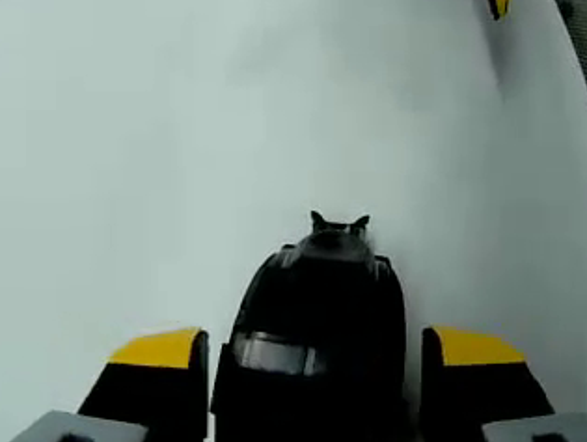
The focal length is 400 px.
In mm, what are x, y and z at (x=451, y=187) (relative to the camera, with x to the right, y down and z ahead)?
(79, -15, 187)

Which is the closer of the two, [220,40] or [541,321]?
[541,321]

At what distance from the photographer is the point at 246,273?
0.601 ft

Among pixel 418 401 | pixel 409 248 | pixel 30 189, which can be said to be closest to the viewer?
pixel 418 401

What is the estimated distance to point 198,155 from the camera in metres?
0.21

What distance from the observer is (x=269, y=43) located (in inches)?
8.99

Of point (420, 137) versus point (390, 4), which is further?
point (390, 4)

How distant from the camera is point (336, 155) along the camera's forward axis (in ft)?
0.65

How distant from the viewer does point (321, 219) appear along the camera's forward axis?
0.598 ft

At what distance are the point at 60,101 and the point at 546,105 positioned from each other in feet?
1.05

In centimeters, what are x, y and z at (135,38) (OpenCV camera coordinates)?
(-11.7, -12.5, 24.4)

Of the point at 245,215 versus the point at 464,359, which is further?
the point at 245,215

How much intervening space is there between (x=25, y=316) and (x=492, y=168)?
10.71 inches

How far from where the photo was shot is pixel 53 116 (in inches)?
8.97

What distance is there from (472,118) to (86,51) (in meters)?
0.27

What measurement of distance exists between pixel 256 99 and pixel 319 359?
0.17 m

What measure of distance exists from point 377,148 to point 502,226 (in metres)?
0.08

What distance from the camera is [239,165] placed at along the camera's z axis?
0.20 meters

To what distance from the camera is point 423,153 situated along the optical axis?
19.4 cm

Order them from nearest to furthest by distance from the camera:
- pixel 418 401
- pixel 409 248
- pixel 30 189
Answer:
pixel 418 401 < pixel 409 248 < pixel 30 189

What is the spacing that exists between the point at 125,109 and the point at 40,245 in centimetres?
9.9

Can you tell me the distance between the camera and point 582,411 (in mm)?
140

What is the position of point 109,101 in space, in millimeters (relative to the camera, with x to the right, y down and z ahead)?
(-121, -72, 226)
